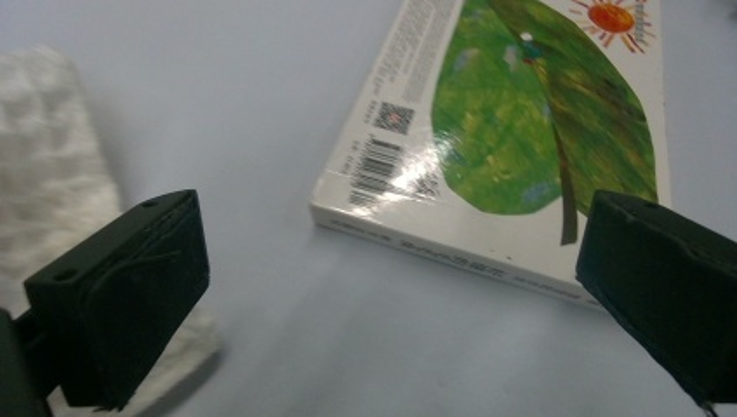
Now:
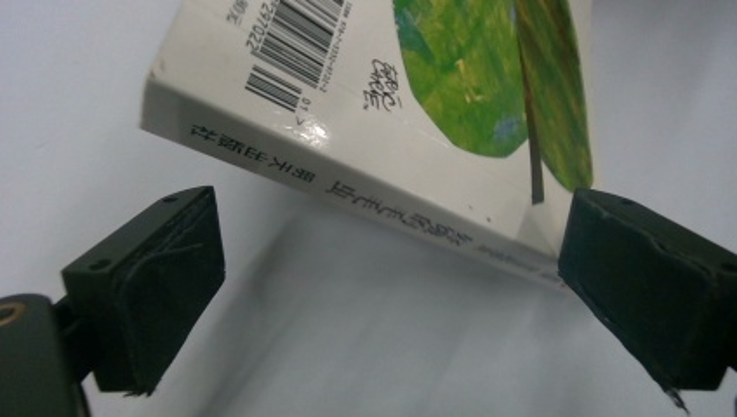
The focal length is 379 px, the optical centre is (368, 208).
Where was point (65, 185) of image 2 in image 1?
[273, 162]
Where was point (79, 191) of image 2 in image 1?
[283, 167]
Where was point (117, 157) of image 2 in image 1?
[306, 143]
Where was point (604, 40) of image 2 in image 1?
[708, 46]
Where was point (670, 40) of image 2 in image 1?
out of view
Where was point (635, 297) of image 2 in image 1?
on the gripper
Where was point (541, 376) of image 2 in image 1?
hidden
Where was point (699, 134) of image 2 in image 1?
out of view
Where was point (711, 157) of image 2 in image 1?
out of view
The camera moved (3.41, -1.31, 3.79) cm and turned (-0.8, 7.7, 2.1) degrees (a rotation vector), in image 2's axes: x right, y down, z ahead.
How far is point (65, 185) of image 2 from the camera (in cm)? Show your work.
In image 1: (273, 162)
Lens distortion: small
Without the rotation = (273, 162) rotated by (0.8, -7.7, -2.1) degrees = (215, 159)
Disparity in x = 215 - 65 = 150 px
Pixels from centre = 215 - 368 = -153 px
Depth = (focal length * move right - pixels from centre * move ahead) / disparity = (379 * 3.41 - (-153) * 3.79) / 150 = (1292.39 - (-579.87)) / 150 = 1872.26 / 150 = 12.5 cm
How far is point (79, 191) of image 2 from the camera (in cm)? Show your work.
In image 1: (283, 167)
Lens distortion: small
Without the rotation = (283, 167) rotated by (0.8, -7.7, -2.1) degrees = (226, 164)
Disparity in x = 226 - 79 = 147 px
Pixels from centre = 226 - 368 = -142 px
Depth = (focal length * move right - pixels from centre * move ahead) / disparity = (379 * 3.41 - (-142) * 3.79) / 147 = (1292.39 - (-538.18)) / 147 = 1830.57 / 147 = 12.5 cm
